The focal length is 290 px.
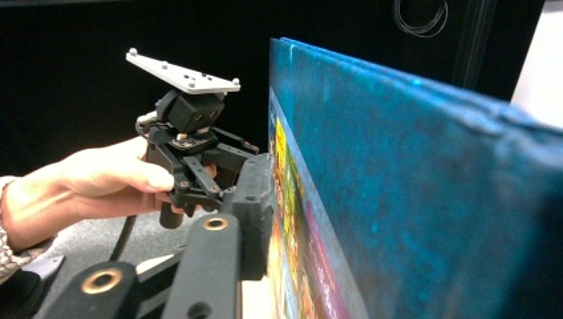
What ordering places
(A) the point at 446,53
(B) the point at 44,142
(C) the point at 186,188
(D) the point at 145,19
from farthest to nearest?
1. (A) the point at 446,53
2. (B) the point at 44,142
3. (D) the point at 145,19
4. (C) the point at 186,188

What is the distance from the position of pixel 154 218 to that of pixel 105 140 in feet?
1.690

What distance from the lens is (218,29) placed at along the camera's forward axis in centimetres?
114.4

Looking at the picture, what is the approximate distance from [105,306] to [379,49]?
1515 mm

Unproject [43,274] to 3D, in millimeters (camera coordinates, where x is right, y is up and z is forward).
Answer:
(-1042, -504, 1256)

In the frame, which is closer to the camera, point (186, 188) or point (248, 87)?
point (186, 188)

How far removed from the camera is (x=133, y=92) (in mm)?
1176

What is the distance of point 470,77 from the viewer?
128.9 centimetres

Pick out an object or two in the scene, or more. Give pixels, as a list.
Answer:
- cover (410, 165)

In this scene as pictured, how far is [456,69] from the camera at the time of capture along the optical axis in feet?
4.324

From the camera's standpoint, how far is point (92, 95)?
3.756 feet

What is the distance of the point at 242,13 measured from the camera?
1138 millimetres

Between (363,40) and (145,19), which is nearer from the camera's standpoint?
(145,19)

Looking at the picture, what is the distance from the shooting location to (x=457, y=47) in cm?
128.8

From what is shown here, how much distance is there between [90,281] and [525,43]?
151.9 cm

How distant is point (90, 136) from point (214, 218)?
54.19 inches

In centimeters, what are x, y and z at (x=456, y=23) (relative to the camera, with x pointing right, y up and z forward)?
(77.7, 60.3, 126.5)

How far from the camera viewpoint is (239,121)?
1.356 meters
